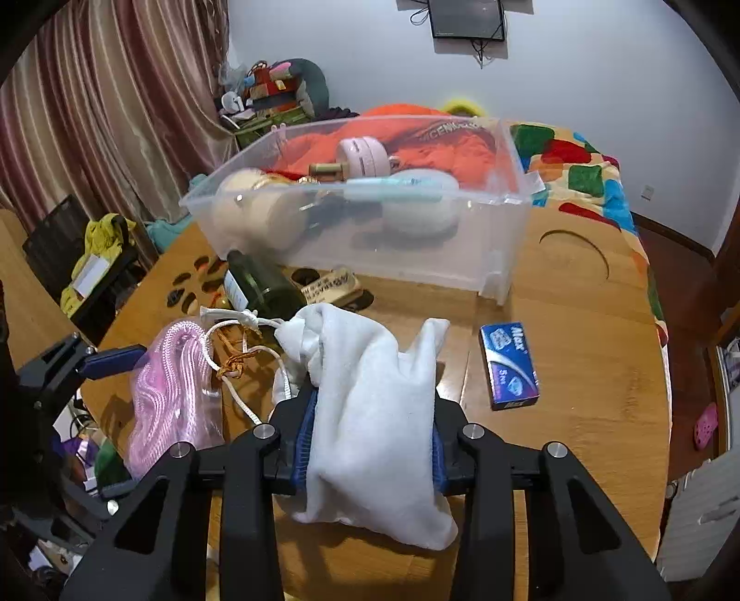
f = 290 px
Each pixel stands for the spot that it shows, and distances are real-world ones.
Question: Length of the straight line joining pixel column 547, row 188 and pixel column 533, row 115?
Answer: about 1156 mm

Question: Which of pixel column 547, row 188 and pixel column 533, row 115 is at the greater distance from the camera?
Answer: pixel column 533, row 115

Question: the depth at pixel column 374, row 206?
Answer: about 149 mm

